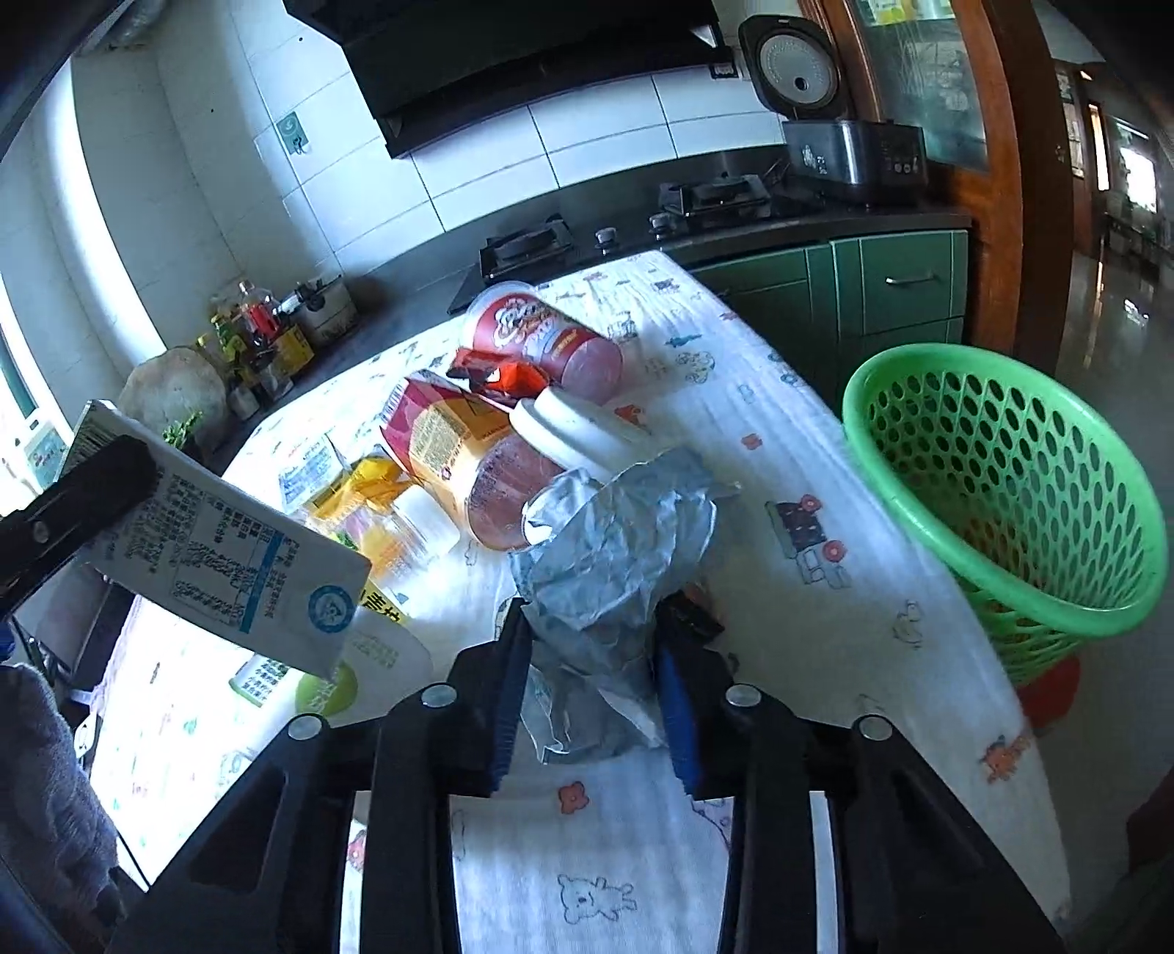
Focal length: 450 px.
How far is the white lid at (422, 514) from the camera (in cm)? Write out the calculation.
Actual size ≈ 4.1 cm
Opposite edges: (403, 492), (452, 548)
Size in the image = √((452 − 403)² + (548 − 492)²) = 74 px
Depth = focal length × actual size ÷ size in the image = 450 × 4.1 ÷ 74 = 24.9 cm
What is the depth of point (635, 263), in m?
0.576
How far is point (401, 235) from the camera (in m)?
1.023
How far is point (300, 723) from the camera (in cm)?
6.5
